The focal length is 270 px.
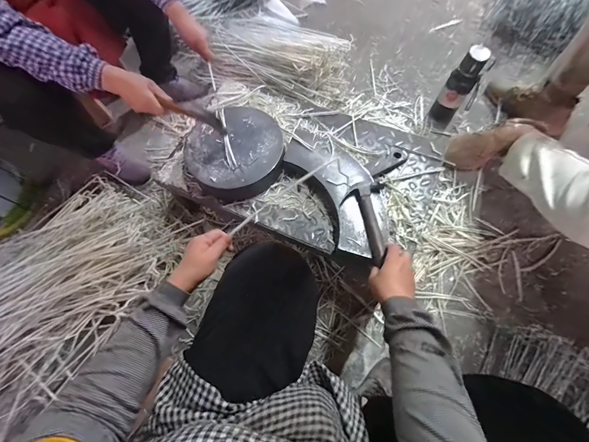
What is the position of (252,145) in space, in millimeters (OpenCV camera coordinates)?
(-107, -193, 690)

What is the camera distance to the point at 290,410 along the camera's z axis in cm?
34.4

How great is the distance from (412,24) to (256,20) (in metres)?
0.728

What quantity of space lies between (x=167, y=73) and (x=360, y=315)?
3.555 feet

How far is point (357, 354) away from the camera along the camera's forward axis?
72.9cm

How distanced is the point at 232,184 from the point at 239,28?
2.701 ft

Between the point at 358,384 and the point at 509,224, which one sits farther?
the point at 509,224

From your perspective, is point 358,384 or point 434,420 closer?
point 434,420

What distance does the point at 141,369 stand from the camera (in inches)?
15.71

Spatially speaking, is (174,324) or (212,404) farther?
(174,324)

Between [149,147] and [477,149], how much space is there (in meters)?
1.187

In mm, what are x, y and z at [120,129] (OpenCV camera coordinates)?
(-714, -376, 1105)

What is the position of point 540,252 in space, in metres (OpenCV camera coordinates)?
(0.729, 0.095, 0.801)

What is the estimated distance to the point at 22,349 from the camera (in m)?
0.720

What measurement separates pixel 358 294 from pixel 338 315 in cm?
8.2

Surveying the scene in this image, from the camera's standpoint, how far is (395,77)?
3.628 feet

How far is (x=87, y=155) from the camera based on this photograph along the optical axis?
1169 mm

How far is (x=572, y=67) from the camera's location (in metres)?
0.818

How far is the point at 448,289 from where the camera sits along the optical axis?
0.778 metres

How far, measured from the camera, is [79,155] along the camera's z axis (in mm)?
1149

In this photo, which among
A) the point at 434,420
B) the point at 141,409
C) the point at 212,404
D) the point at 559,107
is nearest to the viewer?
the point at 434,420

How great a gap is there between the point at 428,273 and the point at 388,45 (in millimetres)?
1077

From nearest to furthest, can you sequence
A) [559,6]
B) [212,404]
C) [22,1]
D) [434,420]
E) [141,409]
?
1. [434,420]
2. [212,404]
3. [141,409]
4. [22,1]
5. [559,6]
